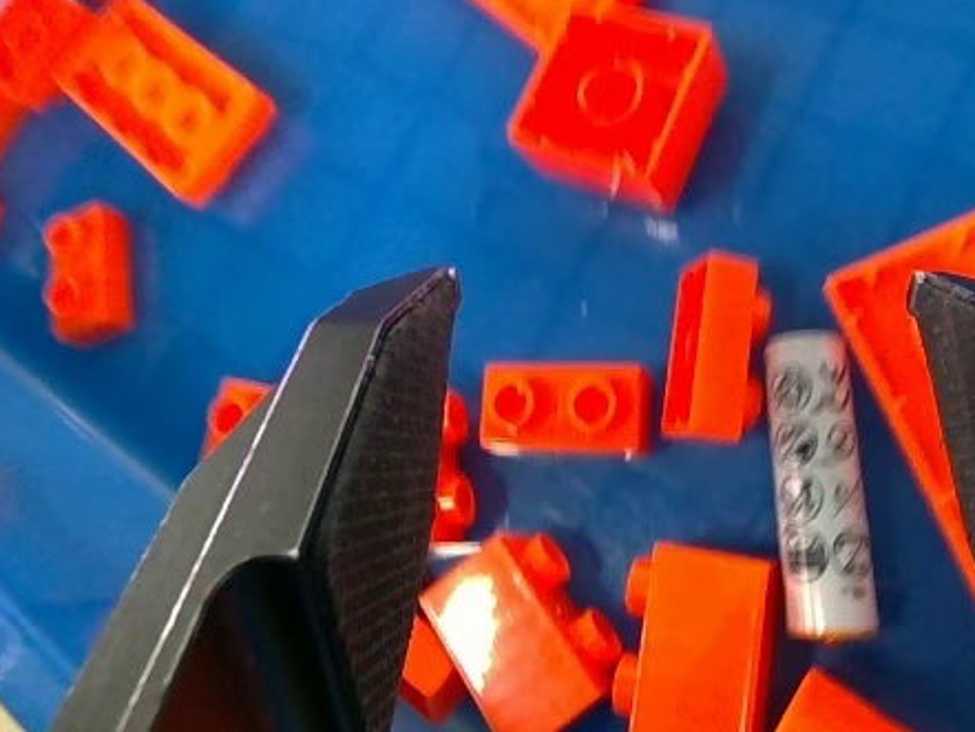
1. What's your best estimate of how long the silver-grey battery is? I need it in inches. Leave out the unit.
1.9
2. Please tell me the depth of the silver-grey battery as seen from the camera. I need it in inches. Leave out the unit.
5.4
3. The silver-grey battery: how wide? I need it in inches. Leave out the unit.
0.5
